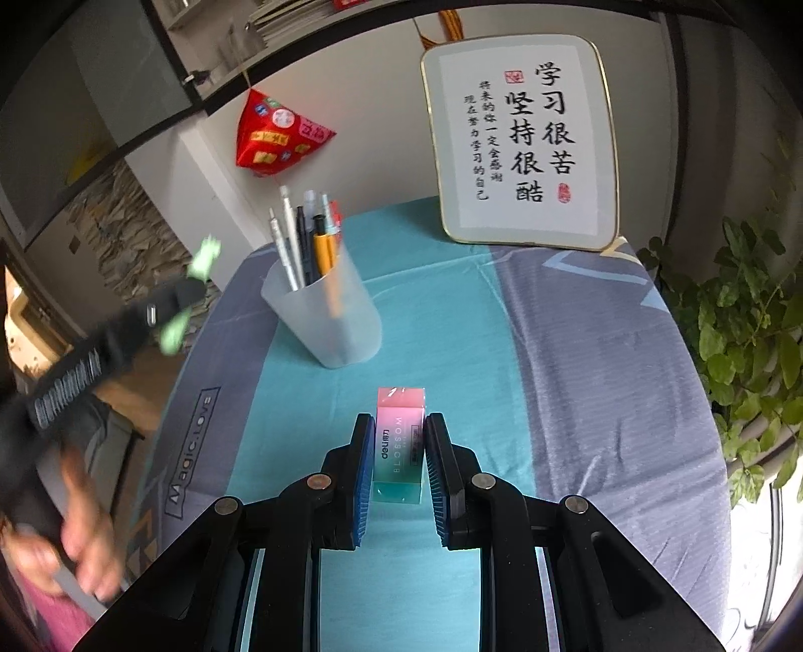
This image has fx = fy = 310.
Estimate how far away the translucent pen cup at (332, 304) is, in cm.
24.5
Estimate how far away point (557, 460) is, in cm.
16.6
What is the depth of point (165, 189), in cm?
55.0
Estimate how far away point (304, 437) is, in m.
0.238
